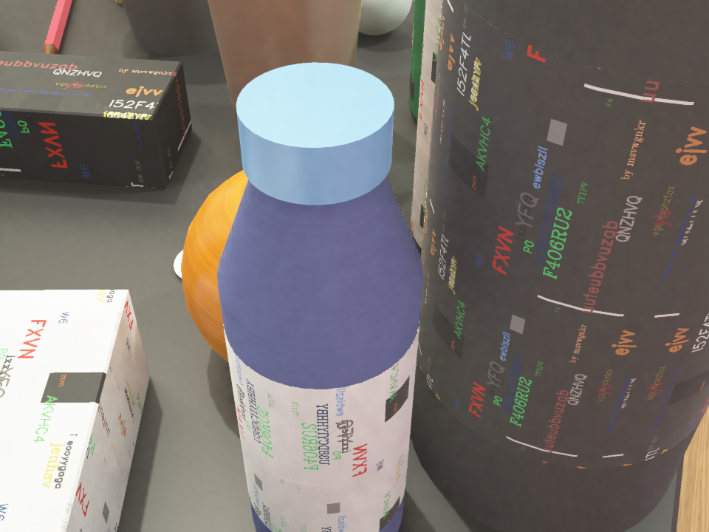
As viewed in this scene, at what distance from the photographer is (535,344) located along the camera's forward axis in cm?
19.2

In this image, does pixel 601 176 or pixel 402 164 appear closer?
pixel 601 176

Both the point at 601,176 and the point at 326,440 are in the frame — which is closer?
the point at 601,176

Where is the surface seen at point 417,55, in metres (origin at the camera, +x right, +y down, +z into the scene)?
(0.029, -0.097, 0.382)

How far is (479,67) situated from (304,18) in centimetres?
17.8

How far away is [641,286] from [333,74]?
0.077m

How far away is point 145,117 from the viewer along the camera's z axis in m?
0.343

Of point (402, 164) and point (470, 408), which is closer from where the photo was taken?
point (470, 408)

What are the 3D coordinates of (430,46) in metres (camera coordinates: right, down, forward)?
(0.026, -0.074, 0.278)

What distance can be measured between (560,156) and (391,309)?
46 millimetres

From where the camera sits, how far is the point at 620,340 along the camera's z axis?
183 mm

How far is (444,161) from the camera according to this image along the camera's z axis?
188 millimetres

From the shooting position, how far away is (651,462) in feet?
0.729

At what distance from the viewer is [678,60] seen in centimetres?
13.7

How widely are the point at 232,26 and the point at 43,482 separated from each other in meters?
0.198

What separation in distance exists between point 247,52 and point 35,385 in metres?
0.168

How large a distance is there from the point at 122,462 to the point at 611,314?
0.155m

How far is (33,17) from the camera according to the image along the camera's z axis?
48.8cm

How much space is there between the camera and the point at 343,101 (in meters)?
0.157

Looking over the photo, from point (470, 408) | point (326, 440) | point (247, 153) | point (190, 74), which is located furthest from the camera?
point (190, 74)

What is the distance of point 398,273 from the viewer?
0.173m

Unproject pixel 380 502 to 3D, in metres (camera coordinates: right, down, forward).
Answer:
(0.007, 0.063, 0.221)

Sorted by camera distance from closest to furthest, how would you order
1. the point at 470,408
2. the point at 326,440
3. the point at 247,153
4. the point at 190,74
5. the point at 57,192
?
the point at 247,153 < the point at 326,440 < the point at 470,408 < the point at 57,192 < the point at 190,74
